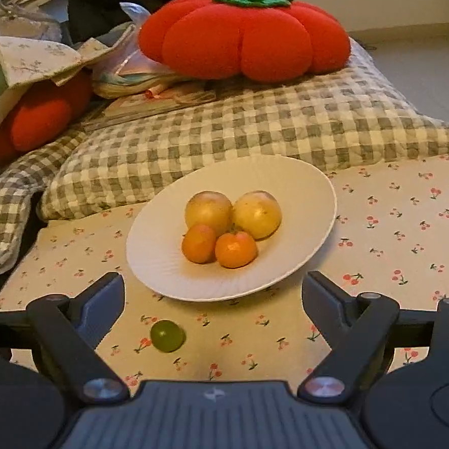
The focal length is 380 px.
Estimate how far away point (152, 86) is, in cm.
70.5
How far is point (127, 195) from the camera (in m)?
0.516
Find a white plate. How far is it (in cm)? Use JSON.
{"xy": [301, 188], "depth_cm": 38.5}
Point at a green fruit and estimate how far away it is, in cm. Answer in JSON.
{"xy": [166, 334], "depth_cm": 29.7}
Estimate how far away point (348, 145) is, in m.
0.441
